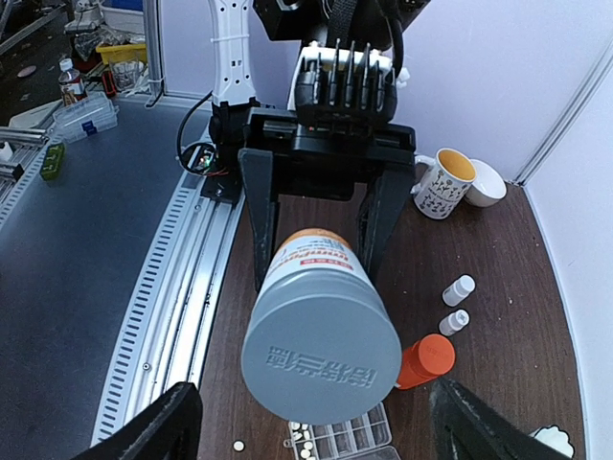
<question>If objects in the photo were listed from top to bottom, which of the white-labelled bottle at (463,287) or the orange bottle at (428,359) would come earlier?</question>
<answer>the white-labelled bottle</answer>
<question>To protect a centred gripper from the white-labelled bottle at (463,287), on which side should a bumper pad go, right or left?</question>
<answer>right</answer>
